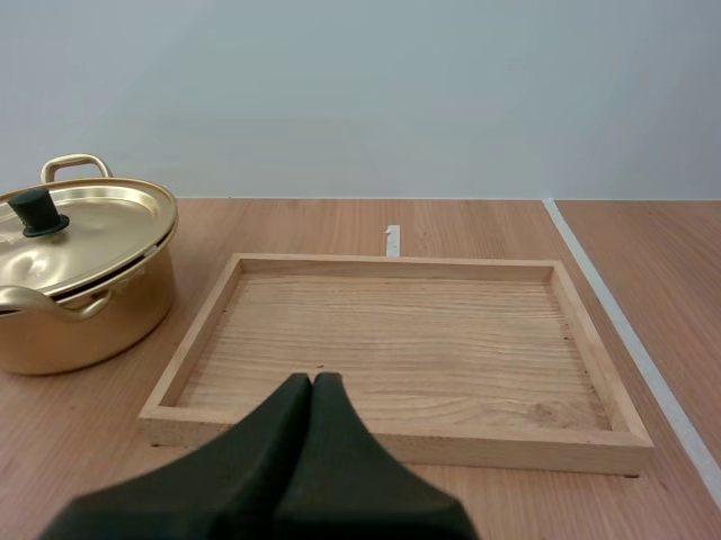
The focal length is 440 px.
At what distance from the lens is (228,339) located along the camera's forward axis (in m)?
0.298

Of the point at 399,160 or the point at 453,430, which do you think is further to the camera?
the point at 399,160

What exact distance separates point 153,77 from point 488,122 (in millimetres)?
328

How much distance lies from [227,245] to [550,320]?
0.942 feet

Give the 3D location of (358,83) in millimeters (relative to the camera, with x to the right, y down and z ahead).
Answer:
(-4, -181, 412)

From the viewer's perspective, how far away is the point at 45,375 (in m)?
0.287

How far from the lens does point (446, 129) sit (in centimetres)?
43.3

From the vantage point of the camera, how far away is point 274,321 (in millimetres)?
312

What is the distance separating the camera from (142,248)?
273 millimetres

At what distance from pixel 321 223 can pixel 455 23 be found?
8.54 inches

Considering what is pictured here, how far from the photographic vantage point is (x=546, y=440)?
213 mm

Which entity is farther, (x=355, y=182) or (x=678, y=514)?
(x=355, y=182)

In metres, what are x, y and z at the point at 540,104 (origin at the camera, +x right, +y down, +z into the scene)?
(0.168, -0.162, 0.412)

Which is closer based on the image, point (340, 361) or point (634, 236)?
point (340, 361)

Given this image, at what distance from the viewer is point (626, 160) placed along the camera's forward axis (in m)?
0.439

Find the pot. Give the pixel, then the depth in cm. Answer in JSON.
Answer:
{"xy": [79, 277], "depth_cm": 24.9}

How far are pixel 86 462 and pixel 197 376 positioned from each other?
0.071 metres

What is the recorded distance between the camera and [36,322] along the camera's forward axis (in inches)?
9.55
